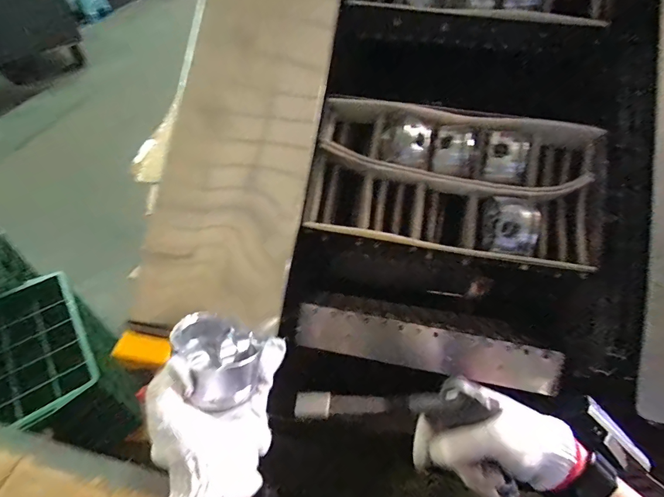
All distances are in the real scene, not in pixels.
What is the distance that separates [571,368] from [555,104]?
0.498m

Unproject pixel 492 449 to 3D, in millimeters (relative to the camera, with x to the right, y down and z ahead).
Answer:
(136, 171, 314)

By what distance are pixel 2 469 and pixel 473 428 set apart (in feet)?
1.927

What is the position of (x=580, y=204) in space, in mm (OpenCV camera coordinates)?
(355, -62, 528)

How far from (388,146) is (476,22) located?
27.1cm

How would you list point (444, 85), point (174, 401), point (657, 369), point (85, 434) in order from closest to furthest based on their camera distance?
point (174, 401) < point (657, 369) < point (444, 85) < point (85, 434)

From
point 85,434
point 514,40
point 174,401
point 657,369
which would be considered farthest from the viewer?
point 85,434

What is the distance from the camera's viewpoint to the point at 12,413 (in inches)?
39.50

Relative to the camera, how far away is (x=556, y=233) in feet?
1.823

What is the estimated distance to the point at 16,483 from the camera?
0.467 meters

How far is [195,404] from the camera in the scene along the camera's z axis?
1.029ft

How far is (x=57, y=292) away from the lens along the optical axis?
1217 mm

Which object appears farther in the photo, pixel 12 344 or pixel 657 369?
pixel 12 344

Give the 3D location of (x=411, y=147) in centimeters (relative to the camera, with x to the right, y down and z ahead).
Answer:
(12.2, -15.5, 56.8)

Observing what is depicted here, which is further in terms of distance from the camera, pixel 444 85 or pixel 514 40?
pixel 444 85

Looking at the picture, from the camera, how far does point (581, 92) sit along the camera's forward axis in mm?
656

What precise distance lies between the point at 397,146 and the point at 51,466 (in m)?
0.648

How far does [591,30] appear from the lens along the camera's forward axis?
0.607m

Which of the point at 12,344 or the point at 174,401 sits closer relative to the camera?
the point at 174,401

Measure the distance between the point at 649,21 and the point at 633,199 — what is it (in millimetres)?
263

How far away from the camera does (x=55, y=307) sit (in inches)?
47.47

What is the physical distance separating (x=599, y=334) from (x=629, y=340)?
0.043 meters

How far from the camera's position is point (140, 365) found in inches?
18.28
